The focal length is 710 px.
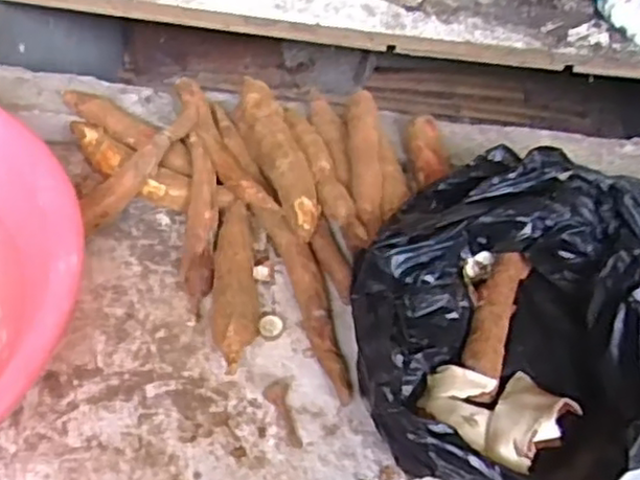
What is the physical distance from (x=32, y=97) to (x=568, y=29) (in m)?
0.643

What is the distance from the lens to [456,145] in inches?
31.96

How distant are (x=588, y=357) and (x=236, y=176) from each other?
335 mm

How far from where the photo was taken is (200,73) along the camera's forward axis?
1577 millimetres

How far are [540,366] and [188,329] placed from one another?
308 millimetres

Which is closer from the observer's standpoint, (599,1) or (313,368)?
(313,368)

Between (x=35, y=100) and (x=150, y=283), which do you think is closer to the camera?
(x=150, y=283)

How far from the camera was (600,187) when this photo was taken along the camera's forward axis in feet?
2.004

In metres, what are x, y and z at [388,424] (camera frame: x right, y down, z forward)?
(0.045, 0.128, 0.511)

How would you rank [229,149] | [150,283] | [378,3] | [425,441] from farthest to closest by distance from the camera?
[378,3], [229,149], [150,283], [425,441]

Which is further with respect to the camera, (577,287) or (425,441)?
(577,287)

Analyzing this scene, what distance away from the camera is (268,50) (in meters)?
1.545

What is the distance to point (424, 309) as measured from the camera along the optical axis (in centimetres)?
62.6

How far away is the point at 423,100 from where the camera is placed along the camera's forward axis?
1.775 meters

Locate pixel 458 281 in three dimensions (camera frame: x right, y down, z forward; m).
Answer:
(0.117, 0.036, 0.648)

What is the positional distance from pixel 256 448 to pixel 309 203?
213 mm

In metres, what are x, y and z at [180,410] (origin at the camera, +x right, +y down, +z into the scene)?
(-0.112, 0.136, 0.555)

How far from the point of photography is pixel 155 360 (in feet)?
1.894

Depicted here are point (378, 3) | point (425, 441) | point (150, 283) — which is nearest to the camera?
point (425, 441)

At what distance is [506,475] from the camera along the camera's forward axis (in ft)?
1.621

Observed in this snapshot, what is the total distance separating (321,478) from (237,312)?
141 millimetres

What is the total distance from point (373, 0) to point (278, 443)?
582mm

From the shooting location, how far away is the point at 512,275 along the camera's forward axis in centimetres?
66.7
